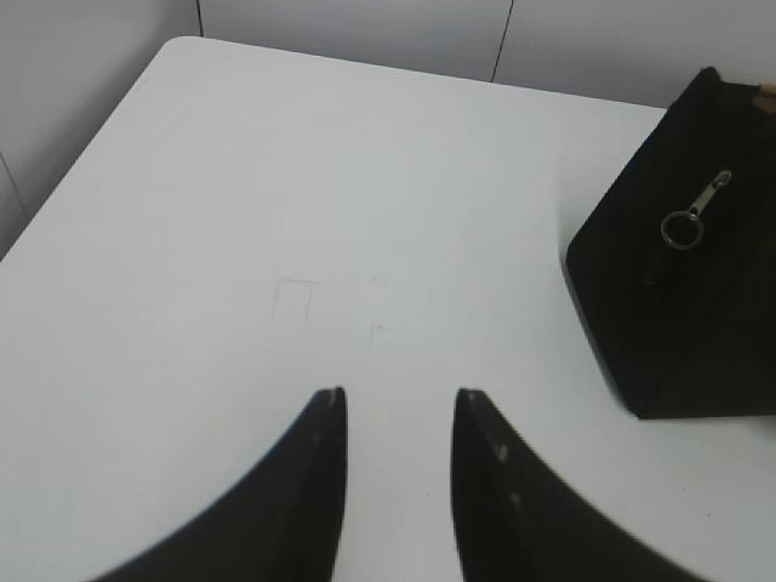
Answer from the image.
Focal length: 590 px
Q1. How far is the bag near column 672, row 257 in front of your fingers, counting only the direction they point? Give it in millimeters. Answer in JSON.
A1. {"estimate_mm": 265}

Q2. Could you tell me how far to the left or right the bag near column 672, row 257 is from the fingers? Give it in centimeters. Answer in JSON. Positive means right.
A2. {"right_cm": 17.7}

